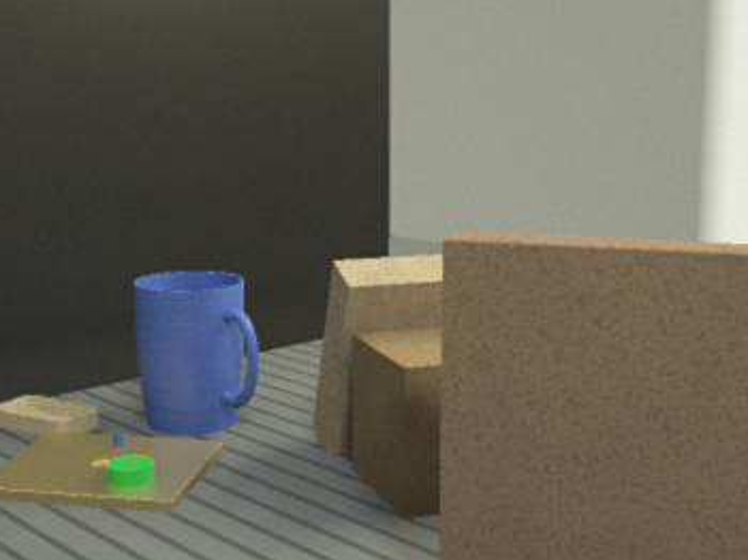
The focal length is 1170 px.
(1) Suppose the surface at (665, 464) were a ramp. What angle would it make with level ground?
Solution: Approx. 90°.
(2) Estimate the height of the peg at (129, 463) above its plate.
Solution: Approx. 1.3 centimeters.
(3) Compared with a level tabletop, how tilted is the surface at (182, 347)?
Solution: Approx. 88°.
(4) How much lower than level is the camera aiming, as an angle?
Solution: Approx. 11°.
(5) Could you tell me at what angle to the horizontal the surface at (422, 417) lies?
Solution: Approx. 90°.
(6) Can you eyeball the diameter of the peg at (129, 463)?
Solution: Approx. 3.4 centimeters.
